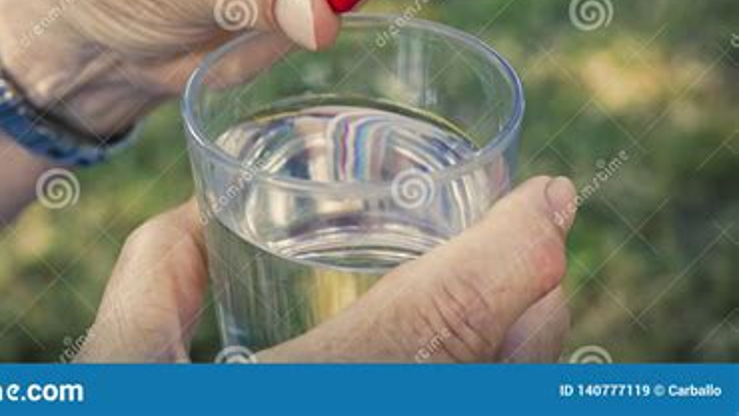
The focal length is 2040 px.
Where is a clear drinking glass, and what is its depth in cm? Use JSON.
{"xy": [340, 165], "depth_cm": 45.0}
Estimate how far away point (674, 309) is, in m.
0.63
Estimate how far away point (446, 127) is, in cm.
44.2
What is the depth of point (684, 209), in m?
0.65
